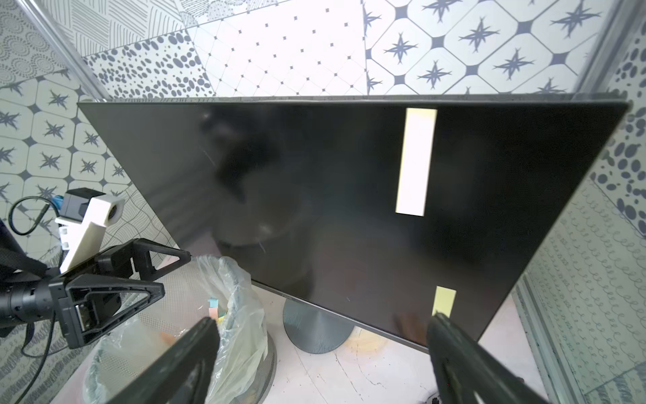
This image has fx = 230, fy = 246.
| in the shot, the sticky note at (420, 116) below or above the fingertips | above |
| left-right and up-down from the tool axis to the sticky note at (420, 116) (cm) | 7 right; 6 up |
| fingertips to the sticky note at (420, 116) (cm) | 14 |
